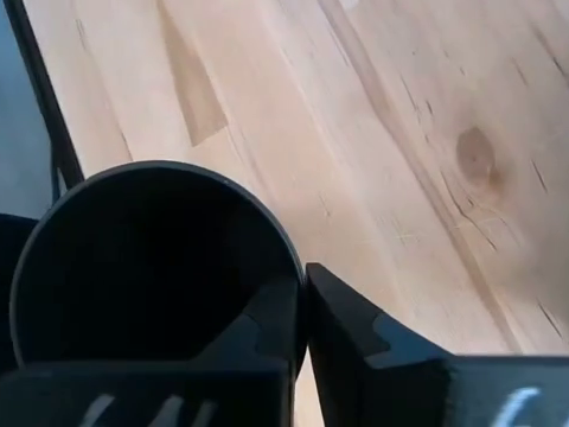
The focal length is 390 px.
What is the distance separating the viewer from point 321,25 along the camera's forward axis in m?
0.229

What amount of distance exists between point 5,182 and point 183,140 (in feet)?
6.113

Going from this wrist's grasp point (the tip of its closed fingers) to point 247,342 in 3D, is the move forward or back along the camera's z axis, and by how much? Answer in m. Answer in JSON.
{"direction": "back", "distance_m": 0.047}

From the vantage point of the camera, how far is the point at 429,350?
62mm

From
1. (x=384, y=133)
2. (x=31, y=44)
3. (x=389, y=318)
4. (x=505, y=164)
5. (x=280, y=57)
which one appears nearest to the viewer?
(x=389, y=318)

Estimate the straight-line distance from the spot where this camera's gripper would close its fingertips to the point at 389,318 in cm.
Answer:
3.9

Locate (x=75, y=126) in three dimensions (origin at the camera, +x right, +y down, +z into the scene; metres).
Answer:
(-0.172, -0.072, 0.306)

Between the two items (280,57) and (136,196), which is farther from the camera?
(280,57)

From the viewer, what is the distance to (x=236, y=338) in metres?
0.063

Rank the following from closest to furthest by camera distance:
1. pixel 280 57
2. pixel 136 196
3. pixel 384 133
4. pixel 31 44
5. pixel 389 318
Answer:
pixel 389 318, pixel 136 196, pixel 384 133, pixel 280 57, pixel 31 44

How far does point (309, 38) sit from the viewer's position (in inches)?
9.11

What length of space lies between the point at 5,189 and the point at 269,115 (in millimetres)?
1921

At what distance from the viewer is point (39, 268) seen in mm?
105

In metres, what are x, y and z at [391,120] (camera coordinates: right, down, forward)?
(0.059, -0.051, 0.214)

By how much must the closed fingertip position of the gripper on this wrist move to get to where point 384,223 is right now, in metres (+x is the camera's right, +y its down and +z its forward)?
(0.050, -0.013, 0.106)

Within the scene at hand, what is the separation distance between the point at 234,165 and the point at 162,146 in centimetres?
6.1

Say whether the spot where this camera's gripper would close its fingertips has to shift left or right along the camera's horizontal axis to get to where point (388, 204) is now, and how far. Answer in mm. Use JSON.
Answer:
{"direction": "right", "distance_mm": 52}

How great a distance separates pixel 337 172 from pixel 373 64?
63mm

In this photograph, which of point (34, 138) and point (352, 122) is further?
point (34, 138)

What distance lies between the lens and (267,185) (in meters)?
0.242

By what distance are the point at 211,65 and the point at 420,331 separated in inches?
8.22

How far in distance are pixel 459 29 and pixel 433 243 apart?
0.367 ft

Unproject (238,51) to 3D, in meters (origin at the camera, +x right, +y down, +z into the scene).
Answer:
(-0.030, -0.106, 0.249)

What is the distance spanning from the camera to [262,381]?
1.34 inches

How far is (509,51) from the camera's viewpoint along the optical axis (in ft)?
0.635

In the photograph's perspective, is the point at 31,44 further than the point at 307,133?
Yes

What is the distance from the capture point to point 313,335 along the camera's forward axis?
0.091m
